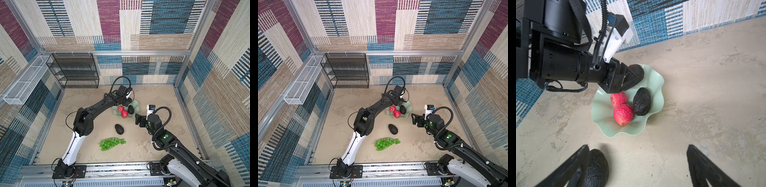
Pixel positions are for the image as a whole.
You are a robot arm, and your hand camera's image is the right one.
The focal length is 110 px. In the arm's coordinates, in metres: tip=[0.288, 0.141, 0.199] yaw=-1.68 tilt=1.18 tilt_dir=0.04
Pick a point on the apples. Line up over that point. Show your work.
Apples: at (623, 114)
Spot straight below the gripper: (667, 170)
Gap right in the picture ≈ -0.087 m
Gap up in the picture ≈ 0.117 m
Picture right, in the arm's axes = (cos(yaw), sin(yaw)) = (cos(-1.68), sin(-1.68)) = (-0.109, -0.994)
Picture up, in the arm's axes = (-sin(yaw), cos(yaw)) = (0.994, -0.109)
Move = gap right · picture right + gap up · picture up = -0.087 · (-0.109, -0.994) + 0.117 · (0.994, -0.109) = (0.126, 0.074) m
New position = tip + move = (0.288, 0.141) + (0.126, 0.074) = (0.414, 0.215) m
Distance to move = √(0.126² + 0.074²) = 0.146 m
Lined up before moving (within 0.02 m)? 0.146 ≥ 0.02, so no
